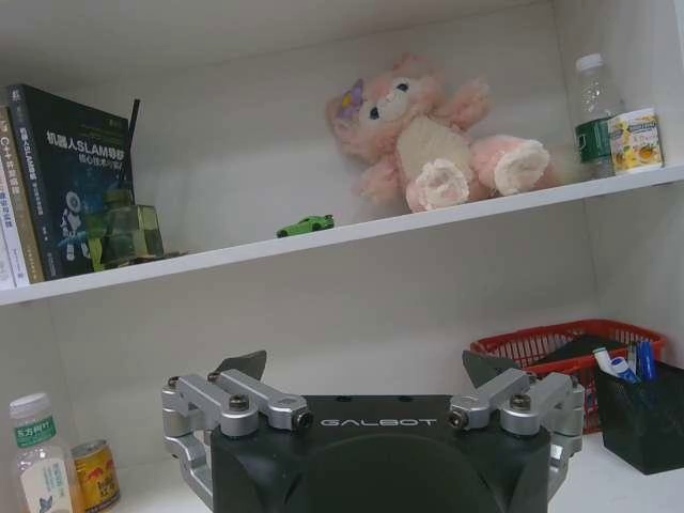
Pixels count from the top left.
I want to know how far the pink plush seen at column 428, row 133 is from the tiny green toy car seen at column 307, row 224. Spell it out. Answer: Nine inches
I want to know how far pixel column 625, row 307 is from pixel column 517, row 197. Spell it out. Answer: Thirteen inches
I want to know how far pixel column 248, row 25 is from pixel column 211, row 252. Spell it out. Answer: Fourteen inches
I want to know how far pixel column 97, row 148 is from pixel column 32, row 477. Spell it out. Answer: Eighteen inches
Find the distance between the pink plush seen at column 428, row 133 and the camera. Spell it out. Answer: Twenty-four inches
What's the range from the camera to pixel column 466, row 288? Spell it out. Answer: Twenty-nine inches
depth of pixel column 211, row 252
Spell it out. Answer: Twenty inches
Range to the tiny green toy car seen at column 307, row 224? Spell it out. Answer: Twenty-three inches
